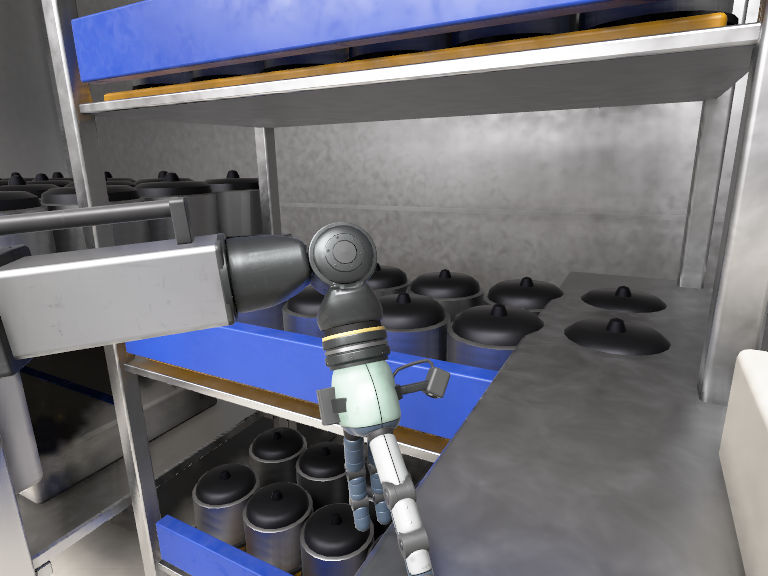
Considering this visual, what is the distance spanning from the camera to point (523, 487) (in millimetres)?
438

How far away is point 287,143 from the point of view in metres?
3.67

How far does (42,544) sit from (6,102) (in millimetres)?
4962

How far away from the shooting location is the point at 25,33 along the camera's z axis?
4635 mm

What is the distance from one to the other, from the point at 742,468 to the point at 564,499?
138 millimetres

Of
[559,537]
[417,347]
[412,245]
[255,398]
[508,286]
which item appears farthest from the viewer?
[412,245]

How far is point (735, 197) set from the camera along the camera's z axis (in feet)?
1.72

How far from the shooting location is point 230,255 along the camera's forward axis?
1.303 ft

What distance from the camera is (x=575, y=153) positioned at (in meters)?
2.74

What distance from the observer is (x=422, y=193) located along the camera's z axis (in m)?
3.24

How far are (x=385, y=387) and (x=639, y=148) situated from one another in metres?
2.71

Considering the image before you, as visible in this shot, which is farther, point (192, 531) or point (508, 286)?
point (192, 531)

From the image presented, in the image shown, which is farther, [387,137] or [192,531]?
[387,137]

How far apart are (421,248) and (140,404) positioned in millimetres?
2346

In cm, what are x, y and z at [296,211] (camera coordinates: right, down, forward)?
(-69.1, -60.4, 378.2)

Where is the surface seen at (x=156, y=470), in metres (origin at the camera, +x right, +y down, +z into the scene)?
(-0.701, 0.563, 1.476)

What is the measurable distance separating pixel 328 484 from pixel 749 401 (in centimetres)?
125.4

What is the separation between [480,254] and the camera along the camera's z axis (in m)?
3.15

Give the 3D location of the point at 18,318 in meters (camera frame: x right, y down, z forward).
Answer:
(-0.272, 0.023, 0.356)

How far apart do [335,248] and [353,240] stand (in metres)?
0.02

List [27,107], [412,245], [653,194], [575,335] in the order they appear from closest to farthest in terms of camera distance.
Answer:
1. [575,335]
2. [653,194]
3. [412,245]
4. [27,107]

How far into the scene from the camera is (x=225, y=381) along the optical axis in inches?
42.86

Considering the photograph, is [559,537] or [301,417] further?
[301,417]
